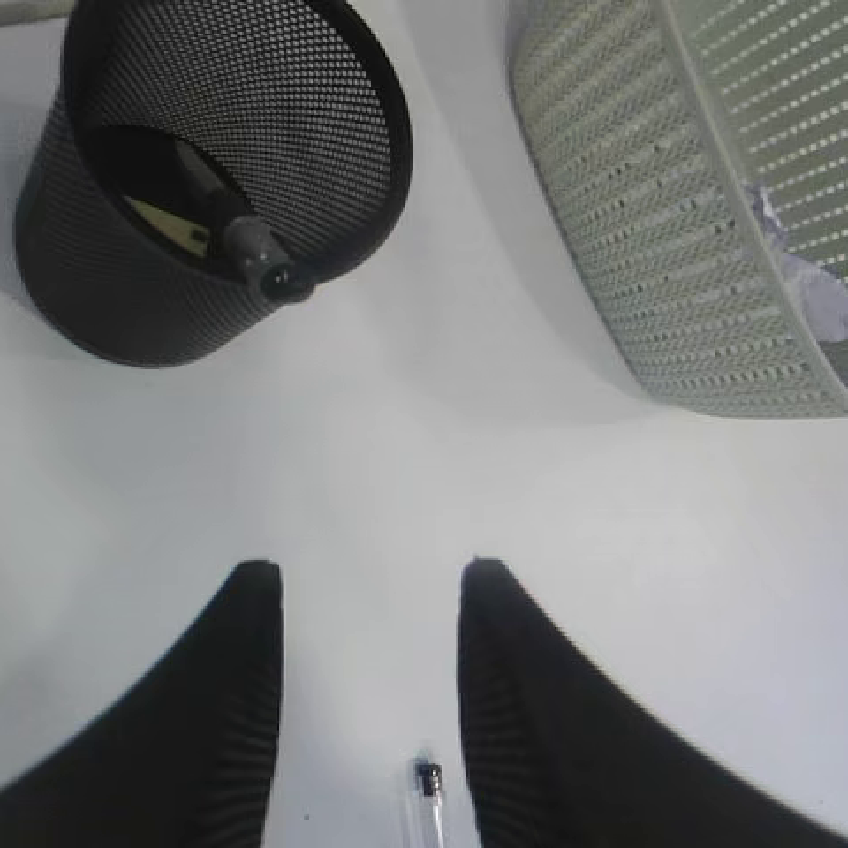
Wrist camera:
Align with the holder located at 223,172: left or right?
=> left
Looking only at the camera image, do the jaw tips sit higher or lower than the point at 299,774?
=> higher
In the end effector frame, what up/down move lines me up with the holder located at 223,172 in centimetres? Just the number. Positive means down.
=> -4.1
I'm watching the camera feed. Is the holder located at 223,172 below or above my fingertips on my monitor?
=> above
